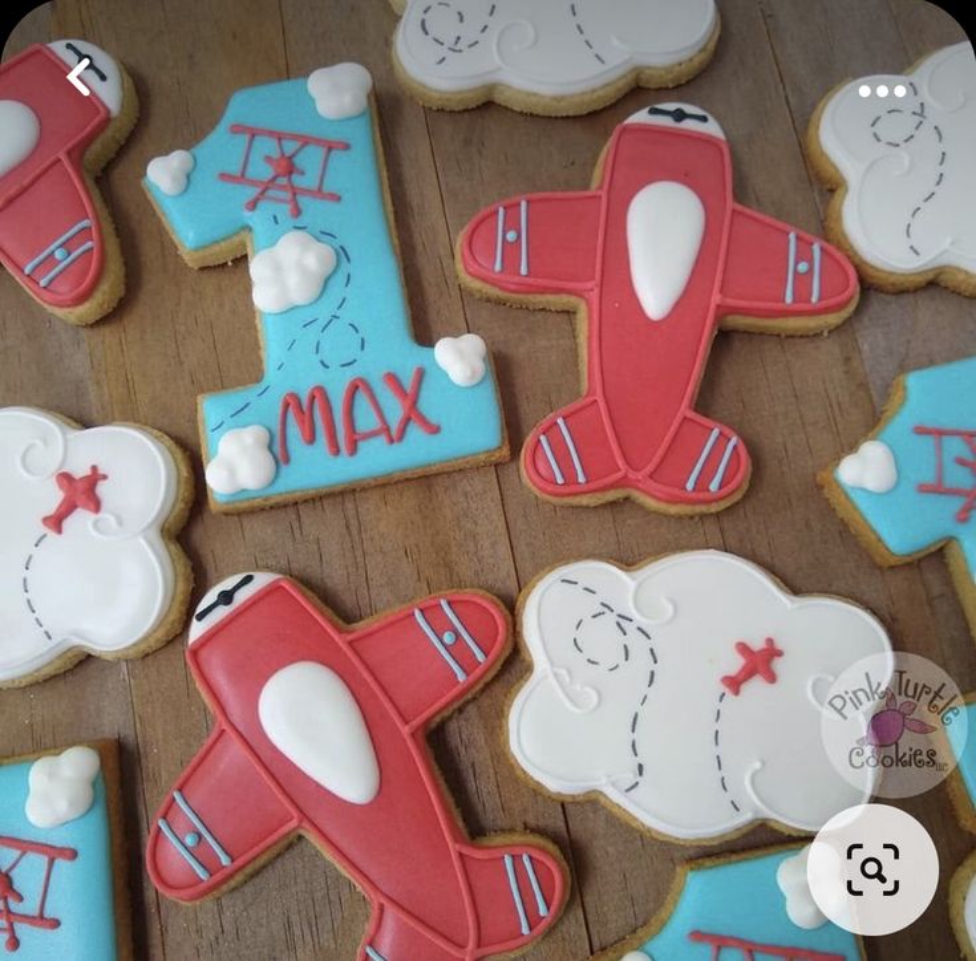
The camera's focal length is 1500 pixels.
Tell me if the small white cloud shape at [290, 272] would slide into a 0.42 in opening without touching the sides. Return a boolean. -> False
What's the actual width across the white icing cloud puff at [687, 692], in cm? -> Around 7.9 cm.
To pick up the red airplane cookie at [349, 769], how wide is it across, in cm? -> Around 9.4 cm.
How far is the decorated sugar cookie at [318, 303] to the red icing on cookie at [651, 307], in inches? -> Around 3.1 in.
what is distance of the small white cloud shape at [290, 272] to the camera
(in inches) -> Around 14.1 in.
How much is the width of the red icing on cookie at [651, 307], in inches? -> Around 3.5 in.
